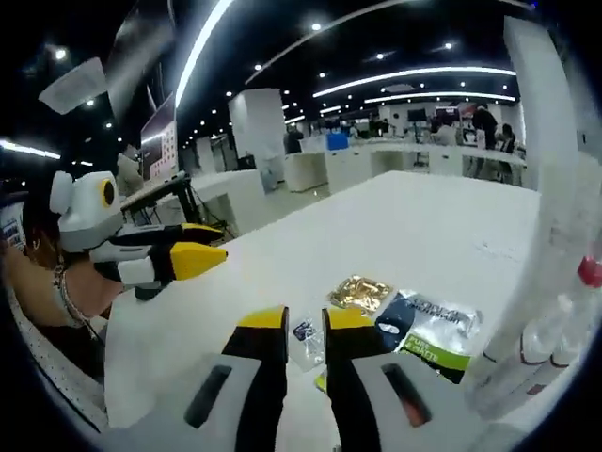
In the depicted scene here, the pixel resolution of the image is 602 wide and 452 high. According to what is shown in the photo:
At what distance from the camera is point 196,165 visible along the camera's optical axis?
4.69 m

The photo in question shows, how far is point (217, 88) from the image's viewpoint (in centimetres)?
360.7

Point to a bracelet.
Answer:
[63,294]

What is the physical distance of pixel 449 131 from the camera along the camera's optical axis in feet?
7.66

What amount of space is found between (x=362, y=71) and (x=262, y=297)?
5.26 m

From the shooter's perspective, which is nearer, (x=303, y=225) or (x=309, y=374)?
(x=309, y=374)

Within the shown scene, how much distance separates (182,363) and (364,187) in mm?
743

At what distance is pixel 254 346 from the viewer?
0.237 ft

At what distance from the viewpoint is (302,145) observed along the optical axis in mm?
3460

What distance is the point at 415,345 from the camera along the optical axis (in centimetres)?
15.0

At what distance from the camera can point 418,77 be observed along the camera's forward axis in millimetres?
3573

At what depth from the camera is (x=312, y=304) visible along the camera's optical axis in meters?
0.25

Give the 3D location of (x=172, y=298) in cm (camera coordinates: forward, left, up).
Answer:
(28.3, 23.8, -13.8)

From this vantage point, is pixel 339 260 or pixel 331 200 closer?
pixel 339 260

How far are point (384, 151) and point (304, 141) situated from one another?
1480mm

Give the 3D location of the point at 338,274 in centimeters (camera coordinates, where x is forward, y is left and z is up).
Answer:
(29.8, -5.2, -8.1)

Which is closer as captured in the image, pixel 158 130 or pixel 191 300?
pixel 191 300

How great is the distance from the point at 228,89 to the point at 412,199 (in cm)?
515.3
